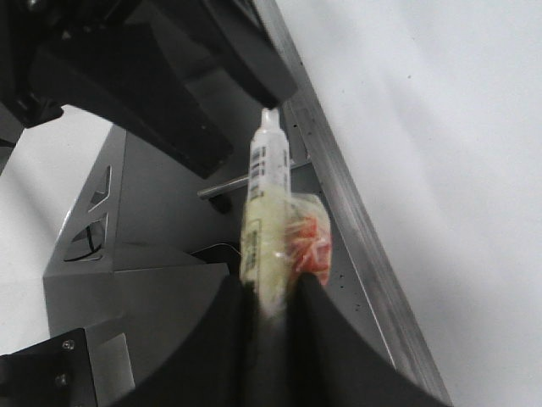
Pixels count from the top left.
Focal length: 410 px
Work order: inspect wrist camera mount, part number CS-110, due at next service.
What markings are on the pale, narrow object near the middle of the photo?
It has dark, blurry markings along its upper part.

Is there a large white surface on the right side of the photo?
Yes, a large white surface fills much of the right side.

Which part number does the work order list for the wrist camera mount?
The work order lists part number CS-110.

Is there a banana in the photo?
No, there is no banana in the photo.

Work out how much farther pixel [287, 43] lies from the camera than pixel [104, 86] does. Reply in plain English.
The extra depth of pixel [287, 43] over pixel [104, 86] is 14.5 centimetres.

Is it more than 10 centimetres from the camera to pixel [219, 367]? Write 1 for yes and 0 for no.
0

